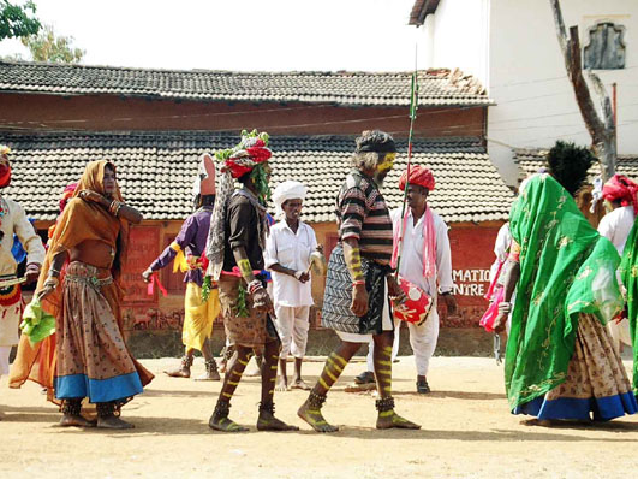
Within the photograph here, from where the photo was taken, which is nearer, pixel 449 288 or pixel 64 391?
pixel 64 391

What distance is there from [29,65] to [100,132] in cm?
349

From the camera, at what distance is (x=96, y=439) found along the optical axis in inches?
260

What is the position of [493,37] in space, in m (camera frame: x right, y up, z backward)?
(3.72, 4.30, -19.88)

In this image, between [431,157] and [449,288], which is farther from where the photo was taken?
[431,157]

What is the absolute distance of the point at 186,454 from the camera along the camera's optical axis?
19.5ft

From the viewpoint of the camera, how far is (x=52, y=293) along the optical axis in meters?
7.14

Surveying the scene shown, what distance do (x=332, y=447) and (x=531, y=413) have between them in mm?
1815

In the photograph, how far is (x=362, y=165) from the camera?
7.03 meters

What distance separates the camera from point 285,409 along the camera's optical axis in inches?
320

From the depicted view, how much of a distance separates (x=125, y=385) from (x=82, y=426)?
1.62ft

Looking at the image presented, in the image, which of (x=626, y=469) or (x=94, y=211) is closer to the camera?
(x=626, y=469)

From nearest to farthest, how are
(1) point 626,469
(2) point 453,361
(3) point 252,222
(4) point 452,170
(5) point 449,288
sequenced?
(1) point 626,469, (3) point 252,222, (5) point 449,288, (2) point 453,361, (4) point 452,170

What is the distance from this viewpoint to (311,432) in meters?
6.87

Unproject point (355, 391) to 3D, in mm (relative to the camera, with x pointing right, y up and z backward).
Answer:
(371, -1565, -9558)

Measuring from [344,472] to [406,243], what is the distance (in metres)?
4.59

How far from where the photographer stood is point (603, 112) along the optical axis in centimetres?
1747

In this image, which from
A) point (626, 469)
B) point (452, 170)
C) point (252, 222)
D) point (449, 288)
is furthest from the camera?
point (452, 170)

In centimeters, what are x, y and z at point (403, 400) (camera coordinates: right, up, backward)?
(81, -155, -896)

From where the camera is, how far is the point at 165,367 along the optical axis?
1276cm

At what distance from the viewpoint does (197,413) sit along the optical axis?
804 centimetres

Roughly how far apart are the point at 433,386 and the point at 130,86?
37.0ft

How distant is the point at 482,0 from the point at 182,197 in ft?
28.1
